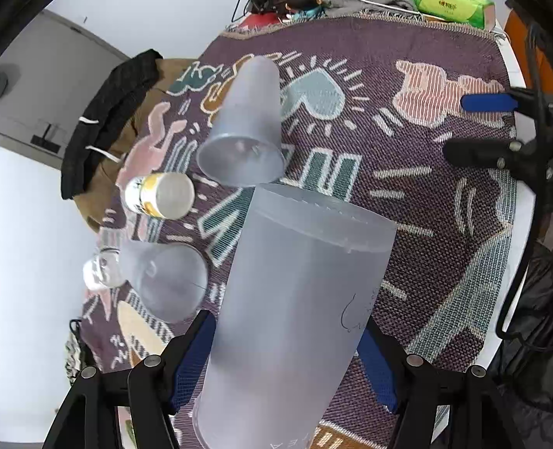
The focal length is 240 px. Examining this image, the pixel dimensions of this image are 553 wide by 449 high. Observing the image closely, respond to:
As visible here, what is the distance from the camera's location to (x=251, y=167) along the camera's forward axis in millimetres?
242

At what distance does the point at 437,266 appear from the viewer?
0.523 feet

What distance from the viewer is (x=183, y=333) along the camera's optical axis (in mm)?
263

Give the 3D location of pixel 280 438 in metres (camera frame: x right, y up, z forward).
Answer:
(0.001, -0.100, 0.078)

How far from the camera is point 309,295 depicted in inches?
3.22

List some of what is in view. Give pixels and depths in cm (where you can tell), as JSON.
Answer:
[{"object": "patterned rug", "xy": [414, 182], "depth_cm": 18.7}, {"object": "clear bottle", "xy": [101, 267]}, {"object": "yellow-labelled bottle", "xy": [160, 196], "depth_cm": 26.9}, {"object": "green tissue pack", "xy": [453, 2]}, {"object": "tall frosted plastic cup", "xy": [295, 329], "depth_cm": 8.2}]

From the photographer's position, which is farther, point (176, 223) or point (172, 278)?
point (176, 223)

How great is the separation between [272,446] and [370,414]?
12.2 cm

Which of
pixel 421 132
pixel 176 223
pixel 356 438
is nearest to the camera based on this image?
pixel 356 438

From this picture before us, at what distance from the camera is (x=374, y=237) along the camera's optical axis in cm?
8.2

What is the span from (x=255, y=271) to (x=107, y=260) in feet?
1.204

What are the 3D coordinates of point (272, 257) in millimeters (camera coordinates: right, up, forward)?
(-2, -12, 86)

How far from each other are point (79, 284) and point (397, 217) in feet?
5.577

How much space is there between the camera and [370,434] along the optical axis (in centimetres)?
13.6

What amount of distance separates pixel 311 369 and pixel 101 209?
685mm

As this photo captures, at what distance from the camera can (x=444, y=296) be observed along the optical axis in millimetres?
149

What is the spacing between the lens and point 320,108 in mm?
259

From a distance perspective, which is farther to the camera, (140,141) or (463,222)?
(140,141)
